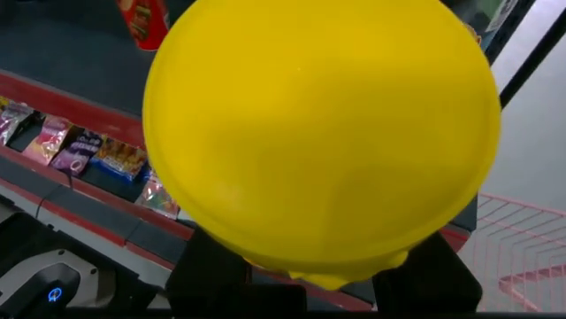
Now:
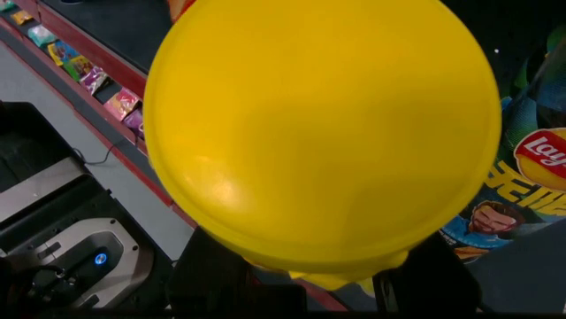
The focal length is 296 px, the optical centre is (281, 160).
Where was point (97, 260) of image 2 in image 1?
[51, 297]
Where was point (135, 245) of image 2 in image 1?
[93, 268]
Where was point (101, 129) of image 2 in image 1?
[24, 185]
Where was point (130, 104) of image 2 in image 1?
[55, 145]
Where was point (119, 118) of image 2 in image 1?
[45, 162]
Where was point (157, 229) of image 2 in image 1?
hidden
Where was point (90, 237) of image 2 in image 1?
[37, 274]
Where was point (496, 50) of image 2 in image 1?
hidden
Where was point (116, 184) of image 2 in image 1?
hidden
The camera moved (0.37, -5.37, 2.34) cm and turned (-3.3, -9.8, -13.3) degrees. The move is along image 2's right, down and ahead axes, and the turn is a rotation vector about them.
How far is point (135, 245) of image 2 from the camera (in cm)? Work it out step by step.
In image 1: (93, 268)
Lens distortion: small
With the camera's turn undone = (93, 268) rotated by (3.3, 9.8, 13.3) degrees = (144, 205)
Shift in y = 205 - 245 = -40 px
Pixels from centre = 205 - 160 = 45 px
Depth = (focal length * move down - pixels from centre * move ahead) / shift = (296 * (-5.37) - 45 * 2.34) / (-40) = (-1589.52 - 105.3) / (-40) = -1694.82 / (-40) = 42.4 cm
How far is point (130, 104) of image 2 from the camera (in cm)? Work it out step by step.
In image 1: (55, 145)
Lens distortion: small
With the camera's turn undone = (55, 145) rotated by (3.3, 9.8, 13.3) degrees = (135, 89)
Shift in y = 89 - 104 = -15 px
Pixels from centre = 89 - 160 = -71 px
Depth = (focal length * move down - pixels from centre * move ahead) / shift = (296 * (-5.37) - (-71) * 2.34) / (-15) = (-1589.52 - (-166.14)) / (-15) = -1423.38 / (-15) = 94.9 cm
